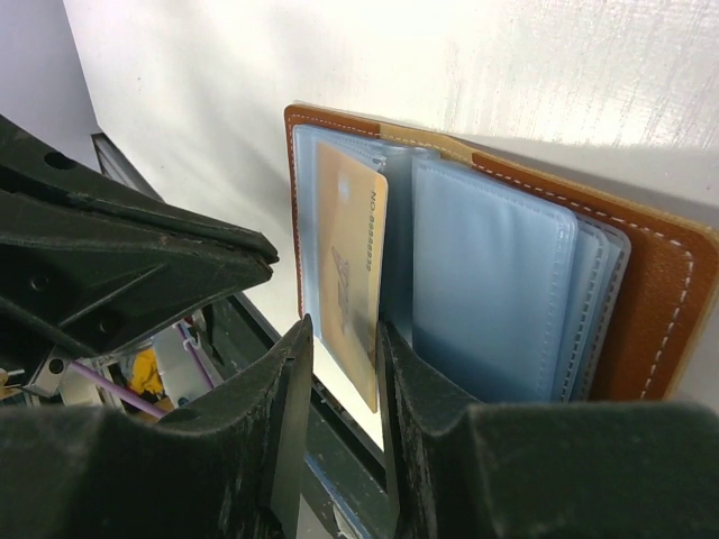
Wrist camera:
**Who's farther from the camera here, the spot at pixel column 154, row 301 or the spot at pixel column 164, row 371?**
The spot at pixel column 164, row 371.

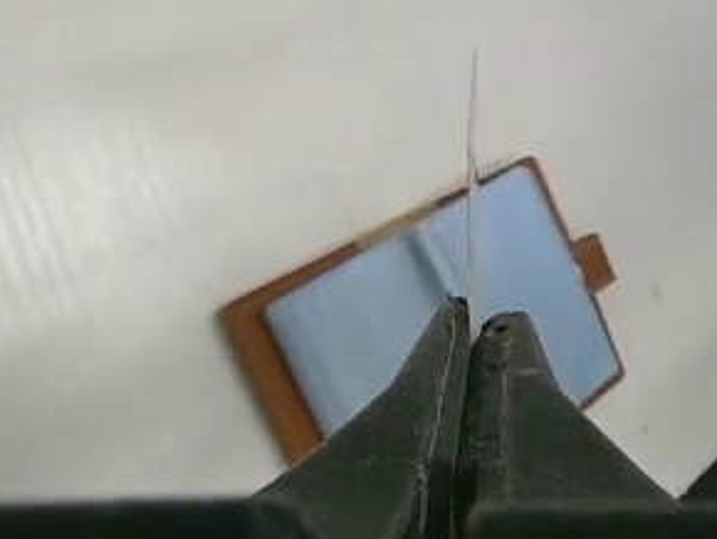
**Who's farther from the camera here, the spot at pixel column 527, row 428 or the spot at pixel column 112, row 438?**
The spot at pixel column 112, row 438.

